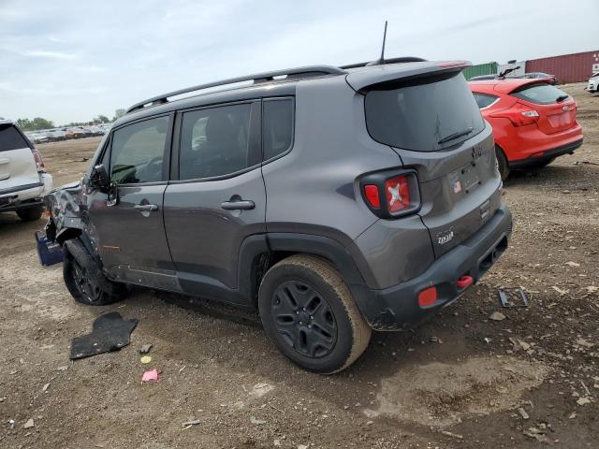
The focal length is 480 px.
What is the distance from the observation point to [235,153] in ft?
10.2

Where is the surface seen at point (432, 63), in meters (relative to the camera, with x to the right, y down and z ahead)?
(0.84, -1.01, 2.99)

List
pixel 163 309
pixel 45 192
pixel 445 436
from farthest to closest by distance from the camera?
pixel 45 192 → pixel 163 309 → pixel 445 436

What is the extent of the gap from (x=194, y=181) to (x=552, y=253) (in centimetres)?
339

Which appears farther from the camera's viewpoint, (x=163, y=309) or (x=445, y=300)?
(x=163, y=309)

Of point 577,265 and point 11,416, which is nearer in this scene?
point 11,416

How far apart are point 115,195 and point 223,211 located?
1.30 m

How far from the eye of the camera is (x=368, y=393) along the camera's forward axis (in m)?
2.85

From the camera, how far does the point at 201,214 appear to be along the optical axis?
126 inches

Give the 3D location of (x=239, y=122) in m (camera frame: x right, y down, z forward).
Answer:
(-0.39, -0.67, 3.11)

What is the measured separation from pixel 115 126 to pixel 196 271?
154cm

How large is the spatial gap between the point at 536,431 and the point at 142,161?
3186 mm

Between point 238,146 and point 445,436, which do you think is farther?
point 238,146

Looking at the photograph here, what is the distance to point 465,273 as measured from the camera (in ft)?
8.98

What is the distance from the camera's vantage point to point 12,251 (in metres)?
7.05

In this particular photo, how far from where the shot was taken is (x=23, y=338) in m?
4.17

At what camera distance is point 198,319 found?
409cm

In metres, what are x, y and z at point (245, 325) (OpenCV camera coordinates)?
(-0.43, 0.82, 3.84)

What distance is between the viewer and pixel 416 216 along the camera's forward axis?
101 inches

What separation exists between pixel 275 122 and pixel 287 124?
10 cm

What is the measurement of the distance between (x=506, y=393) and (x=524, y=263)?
1984 millimetres

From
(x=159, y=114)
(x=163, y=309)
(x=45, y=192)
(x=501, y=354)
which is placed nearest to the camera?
(x=501, y=354)

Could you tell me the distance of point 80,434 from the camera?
2812 millimetres
